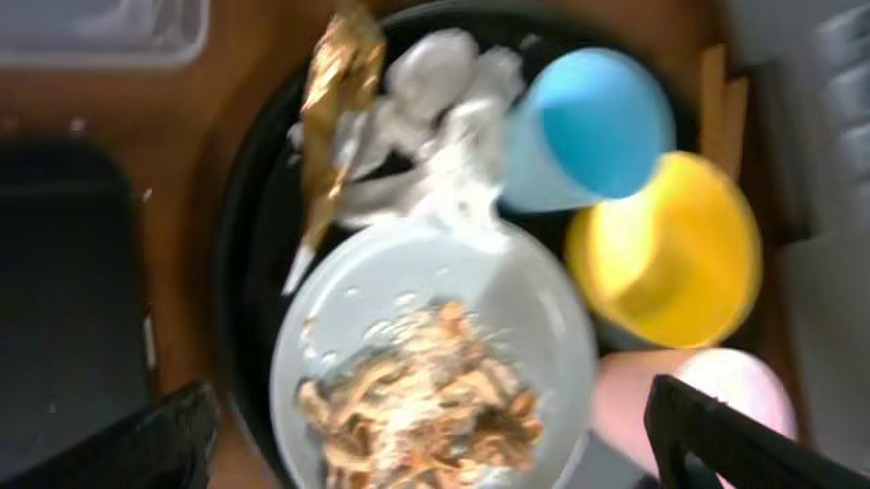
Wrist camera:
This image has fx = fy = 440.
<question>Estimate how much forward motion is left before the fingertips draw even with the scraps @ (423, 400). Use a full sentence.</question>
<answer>Ignoring sideways offset, the scraps @ (423, 400) is ahead of the fingertips along the gripper's axis by 11.3 cm.</answer>
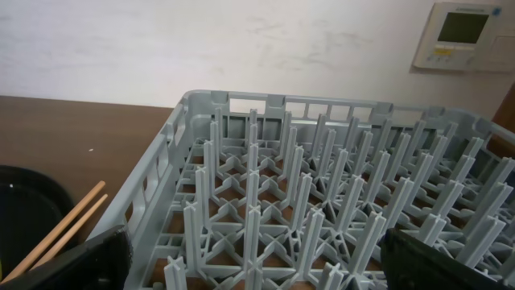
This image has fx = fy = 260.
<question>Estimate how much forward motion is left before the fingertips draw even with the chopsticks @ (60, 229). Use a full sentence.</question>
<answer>Ignoring sideways offset, the chopsticks @ (60, 229) is ahead of the fingertips along the gripper's axis by 13.2 cm.</answer>
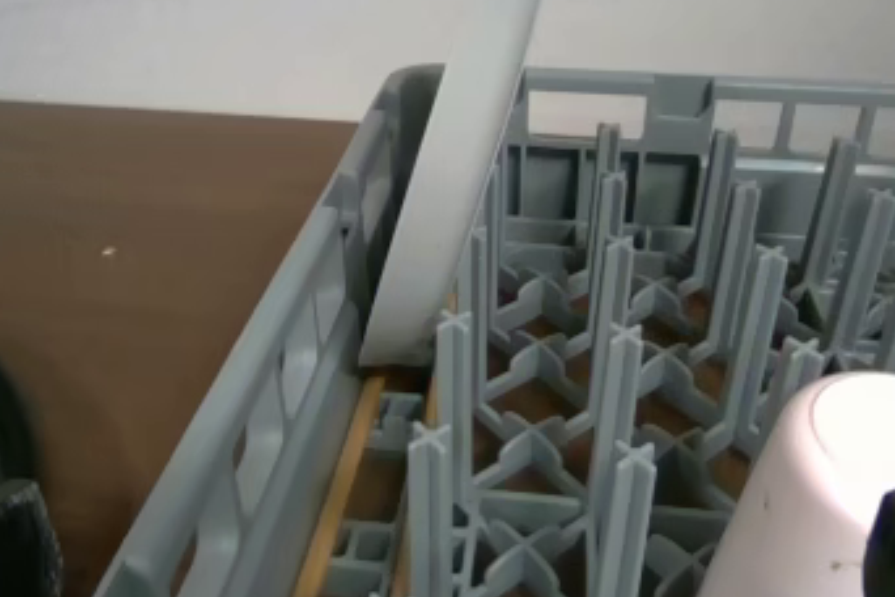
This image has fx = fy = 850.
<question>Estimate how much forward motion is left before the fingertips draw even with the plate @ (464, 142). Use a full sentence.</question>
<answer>Ignoring sideways offset, the plate @ (464, 142) is ahead of the fingertips along the gripper's axis by 16.3 cm.</answer>
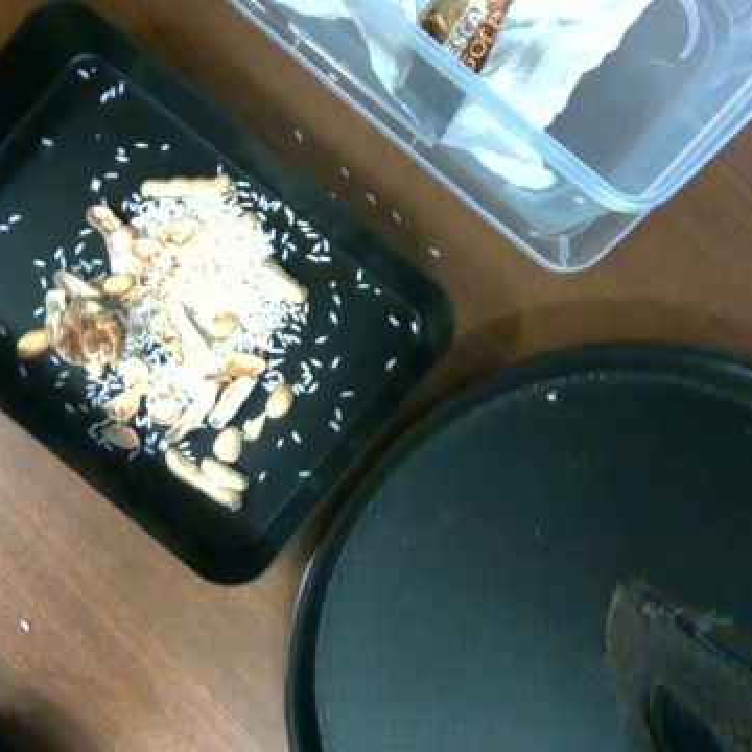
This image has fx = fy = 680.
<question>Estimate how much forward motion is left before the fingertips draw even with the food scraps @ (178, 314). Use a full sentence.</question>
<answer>Ignoring sideways offset, the food scraps @ (178, 314) is ahead of the fingertips along the gripper's axis by 28.1 cm.</answer>
